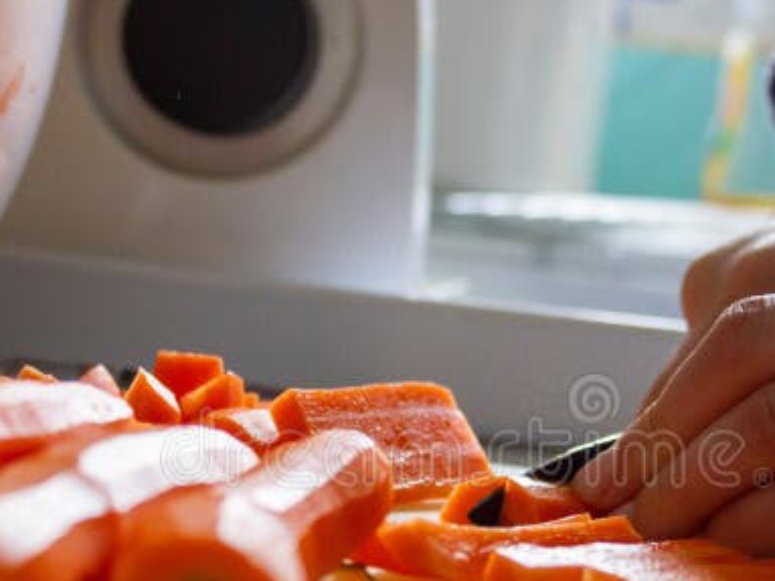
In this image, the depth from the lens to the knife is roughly 48 cm.
